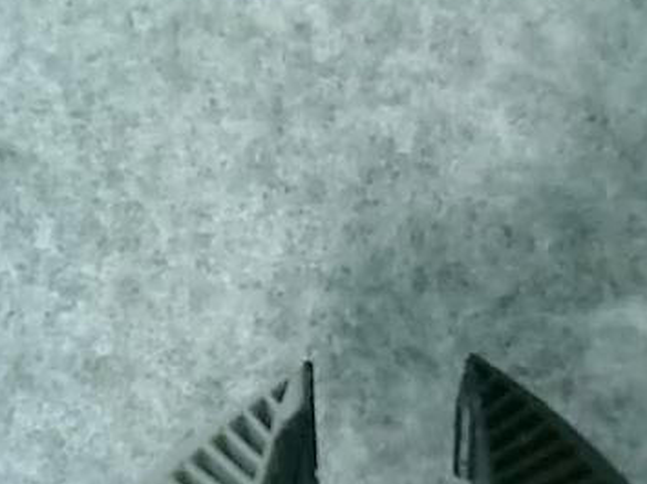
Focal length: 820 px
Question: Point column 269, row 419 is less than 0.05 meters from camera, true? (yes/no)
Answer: no

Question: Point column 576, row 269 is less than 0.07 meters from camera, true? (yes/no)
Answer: no

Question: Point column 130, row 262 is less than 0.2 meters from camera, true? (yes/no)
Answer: yes

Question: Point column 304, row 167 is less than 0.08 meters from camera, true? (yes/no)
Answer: no

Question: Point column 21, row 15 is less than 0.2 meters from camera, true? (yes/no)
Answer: yes

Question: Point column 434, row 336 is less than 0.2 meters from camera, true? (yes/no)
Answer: yes

